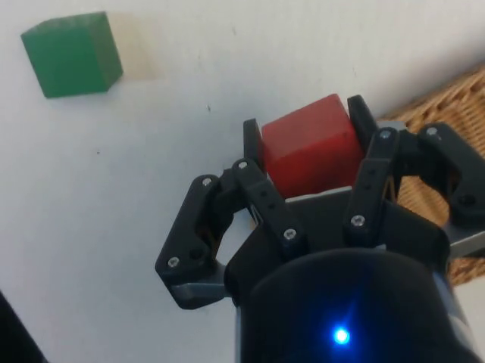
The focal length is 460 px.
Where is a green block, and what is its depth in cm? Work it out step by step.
Pixel: (73, 54)
Edge pixels: (33, 69), (115, 44)
Span in pixels = √((115 − 33)² + (69 − 44)²) = 86 px
Real span ≈ 6.5 cm
Distance = focal length × real span / span in pixels = 460 × 6.5 / 86 = 34.8 cm
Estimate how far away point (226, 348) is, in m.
0.572
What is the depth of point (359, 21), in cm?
36.1
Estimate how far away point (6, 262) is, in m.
0.505
